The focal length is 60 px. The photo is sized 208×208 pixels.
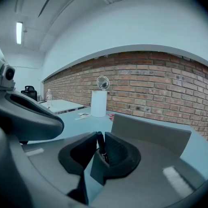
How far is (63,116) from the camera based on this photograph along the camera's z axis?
0.433m

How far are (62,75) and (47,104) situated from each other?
2.838ft

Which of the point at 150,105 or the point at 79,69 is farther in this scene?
the point at 79,69

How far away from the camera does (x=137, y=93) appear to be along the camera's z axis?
1.781ft

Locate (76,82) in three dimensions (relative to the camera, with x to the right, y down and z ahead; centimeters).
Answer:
(-44.5, -35.6, 91.1)

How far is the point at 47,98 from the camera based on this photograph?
57.2 centimetres

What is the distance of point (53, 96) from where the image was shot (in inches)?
59.41

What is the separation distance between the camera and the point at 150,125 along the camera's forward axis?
0.091 meters

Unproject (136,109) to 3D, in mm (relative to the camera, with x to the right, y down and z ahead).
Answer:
(312, 54, 567)

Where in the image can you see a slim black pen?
(101, 149)

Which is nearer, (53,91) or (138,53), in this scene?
(138,53)

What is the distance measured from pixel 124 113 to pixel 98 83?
397 mm

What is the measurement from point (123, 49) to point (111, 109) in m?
0.636

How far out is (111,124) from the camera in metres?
0.390

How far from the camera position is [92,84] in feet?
2.522

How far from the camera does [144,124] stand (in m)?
0.098

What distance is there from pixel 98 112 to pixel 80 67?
2.651ft

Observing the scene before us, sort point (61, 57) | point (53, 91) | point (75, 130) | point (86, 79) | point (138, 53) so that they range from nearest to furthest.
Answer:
1. point (75, 130)
2. point (138, 53)
3. point (86, 79)
4. point (61, 57)
5. point (53, 91)
